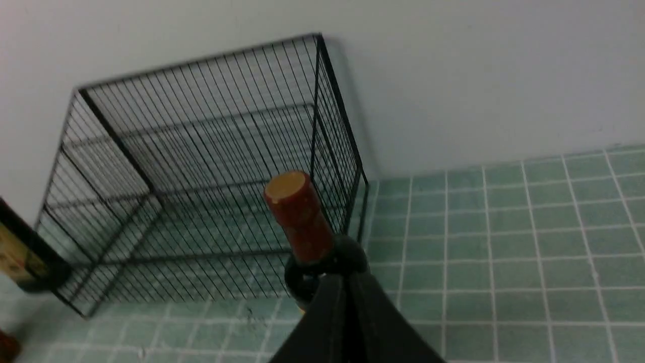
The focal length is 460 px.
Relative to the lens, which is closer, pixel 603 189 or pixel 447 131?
pixel 603 189

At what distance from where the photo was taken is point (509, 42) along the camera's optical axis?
509 mm

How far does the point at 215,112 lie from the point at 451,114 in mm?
328

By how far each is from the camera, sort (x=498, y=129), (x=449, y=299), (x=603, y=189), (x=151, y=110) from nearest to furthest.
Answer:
1. (x=449, y=299)
2. (x=603, y=189)
3. (x=498, y=129)
4. (x=151, y=110)

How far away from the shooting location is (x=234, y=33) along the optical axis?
0.57 meters

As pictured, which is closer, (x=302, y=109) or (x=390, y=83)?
(x=390, y=83)

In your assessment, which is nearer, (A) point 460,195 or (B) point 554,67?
(B) point 554,67

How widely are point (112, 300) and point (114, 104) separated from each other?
0.942 feet

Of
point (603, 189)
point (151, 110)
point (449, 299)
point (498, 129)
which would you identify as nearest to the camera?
point (449, 299)

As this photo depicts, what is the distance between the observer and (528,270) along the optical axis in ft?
1.59

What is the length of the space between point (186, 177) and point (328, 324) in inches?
27.93

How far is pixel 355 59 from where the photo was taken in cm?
55.7

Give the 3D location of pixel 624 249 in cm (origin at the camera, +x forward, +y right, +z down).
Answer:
(46.8, 29.8, 6.1)

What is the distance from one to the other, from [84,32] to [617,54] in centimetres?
65.3

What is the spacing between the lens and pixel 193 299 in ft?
2.00

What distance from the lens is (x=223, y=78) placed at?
0.61 meters

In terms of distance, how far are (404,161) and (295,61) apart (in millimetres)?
206

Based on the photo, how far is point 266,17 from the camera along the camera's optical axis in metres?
0.55

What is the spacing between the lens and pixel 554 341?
421 mm

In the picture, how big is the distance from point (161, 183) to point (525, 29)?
594 millimetres

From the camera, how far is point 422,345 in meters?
0.08

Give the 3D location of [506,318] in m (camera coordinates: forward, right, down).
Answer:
(0.452, 0.171, 0.126)

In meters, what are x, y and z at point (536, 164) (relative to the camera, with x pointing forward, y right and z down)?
(0.601, 0.267, -0.033)
